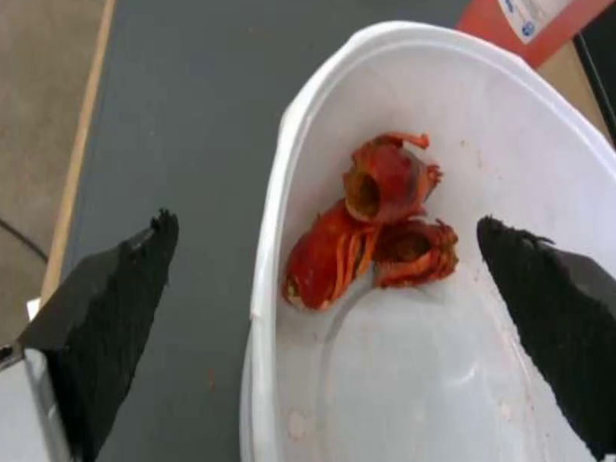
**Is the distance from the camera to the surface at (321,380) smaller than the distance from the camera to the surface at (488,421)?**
Yes

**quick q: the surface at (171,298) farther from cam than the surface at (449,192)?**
No

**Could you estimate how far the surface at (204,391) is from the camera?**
The camera sees the surface at (204,391) at a depth of 16.4cm.

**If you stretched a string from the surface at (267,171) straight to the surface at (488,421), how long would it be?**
As the crow flies, the surface at (267,171) to the surface at (488,421) is 16.9cm.

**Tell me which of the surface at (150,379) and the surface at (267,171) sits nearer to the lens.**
Depth-wise, of the surface at (150,379) and the surface at (267,171), the nearer is the surface at (150,379).

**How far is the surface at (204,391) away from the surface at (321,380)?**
Going straight from the surface at (204,391) to the surface at (321,380) covers 5.8cm.

